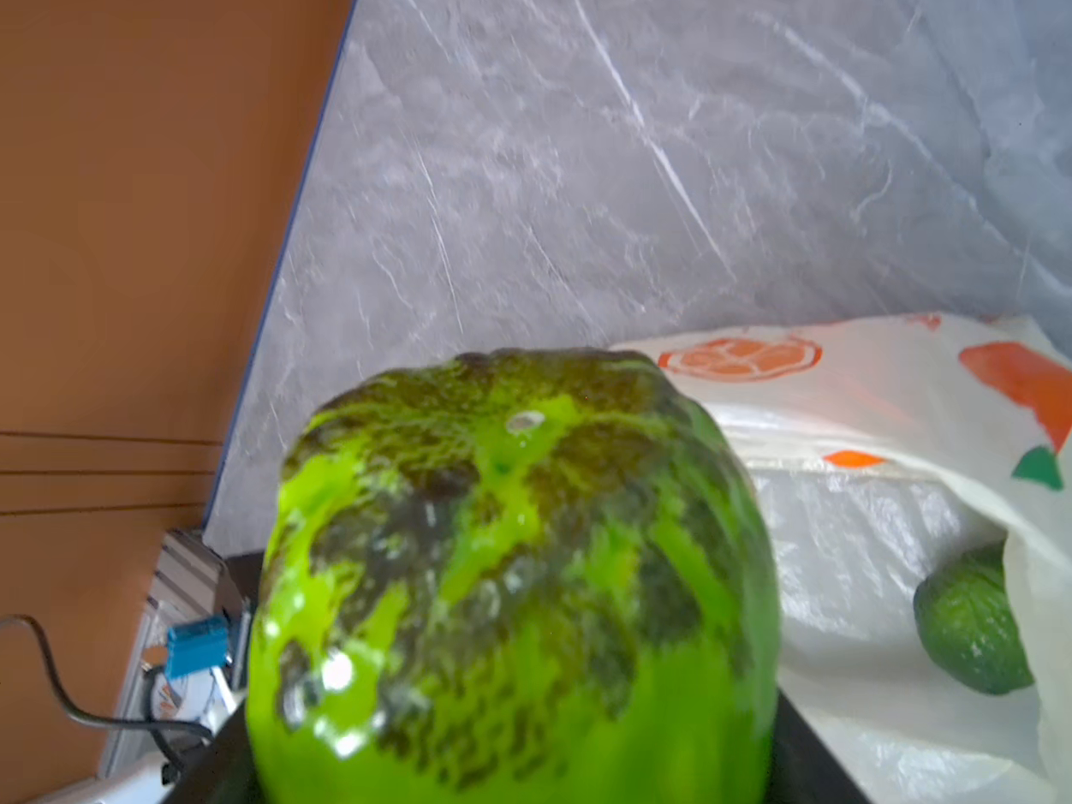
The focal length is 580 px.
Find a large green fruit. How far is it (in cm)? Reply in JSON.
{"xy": [512, 700], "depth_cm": 5.5}
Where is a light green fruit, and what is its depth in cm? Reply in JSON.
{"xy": [963, 608], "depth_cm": 28.1}
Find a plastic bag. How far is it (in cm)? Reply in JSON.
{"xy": [917, 430], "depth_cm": 17.8}
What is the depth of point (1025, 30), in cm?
35.5
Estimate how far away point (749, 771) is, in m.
0.064
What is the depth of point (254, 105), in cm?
65.8
